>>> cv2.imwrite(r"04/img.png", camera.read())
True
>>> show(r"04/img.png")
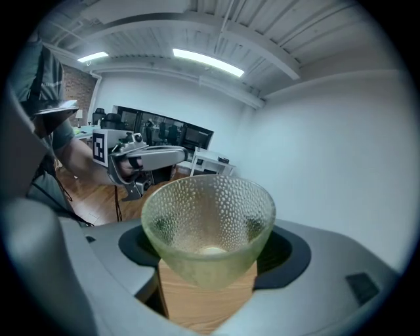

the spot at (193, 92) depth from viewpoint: 2.55 meters
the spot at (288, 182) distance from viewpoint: 1.17 meters
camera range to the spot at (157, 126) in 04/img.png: 2.95 meters
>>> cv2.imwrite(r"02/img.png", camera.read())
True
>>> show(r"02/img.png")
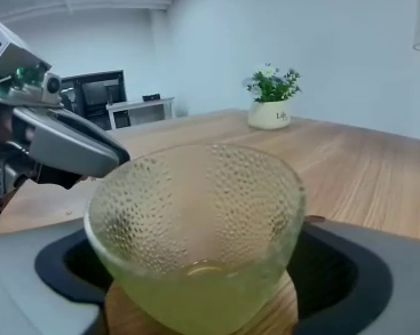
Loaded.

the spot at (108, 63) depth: 2.53 meters
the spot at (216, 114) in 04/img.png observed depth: 2.84 meters
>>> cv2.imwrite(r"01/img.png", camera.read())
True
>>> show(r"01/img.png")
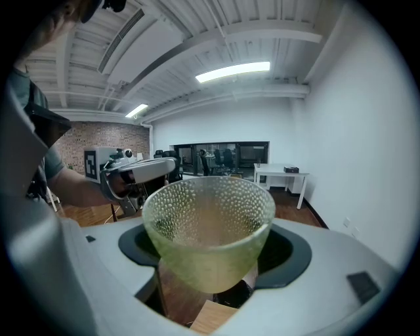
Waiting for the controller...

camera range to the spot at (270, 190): 2.56 meters
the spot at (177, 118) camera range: 3.53 meters
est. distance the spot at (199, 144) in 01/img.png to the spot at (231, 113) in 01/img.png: 1.51 meters
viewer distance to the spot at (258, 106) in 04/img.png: 2.30 meters
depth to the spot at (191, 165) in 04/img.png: 3.43 meters
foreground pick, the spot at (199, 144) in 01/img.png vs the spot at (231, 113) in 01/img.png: the spot at (231, 113) in 01/img.png
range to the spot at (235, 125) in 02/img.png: 0.54 meters
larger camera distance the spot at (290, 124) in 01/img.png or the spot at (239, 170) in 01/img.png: the spot at (239, 170) in 01/img.png
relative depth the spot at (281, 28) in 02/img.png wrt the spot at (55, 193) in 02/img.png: 0.73 meters
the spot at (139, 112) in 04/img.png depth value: 2.67 meters
